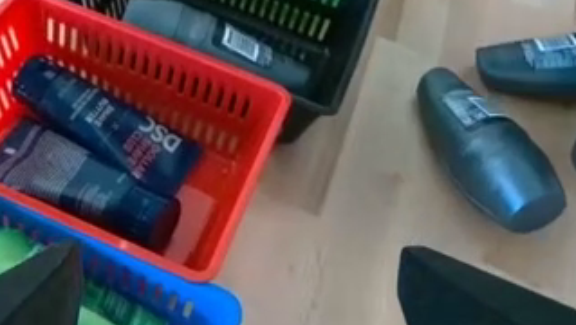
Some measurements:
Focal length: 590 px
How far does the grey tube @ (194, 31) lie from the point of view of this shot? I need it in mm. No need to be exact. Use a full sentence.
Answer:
Along the camera's viewing axis, the grey tube @ (194, 31) is 351 mm out.
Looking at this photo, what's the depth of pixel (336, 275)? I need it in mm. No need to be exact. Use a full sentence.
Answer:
The camera sees pixel (336, 275) at a depth of 328 mm.
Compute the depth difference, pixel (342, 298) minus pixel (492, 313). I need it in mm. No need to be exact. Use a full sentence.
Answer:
From the viewpoint, pixel (342, 298) is farther than pixel (492, 313) by approximately 236 mm.
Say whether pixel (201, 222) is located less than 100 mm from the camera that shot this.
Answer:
no
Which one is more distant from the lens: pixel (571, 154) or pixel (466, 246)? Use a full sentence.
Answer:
Checking pixel (571, 154) against pixel (466, 246), the farther from the camera turns out to be pixel (571, 154).
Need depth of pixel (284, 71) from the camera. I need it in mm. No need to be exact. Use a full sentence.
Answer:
Pixel (284, 71) is at a depth of 371 mm.
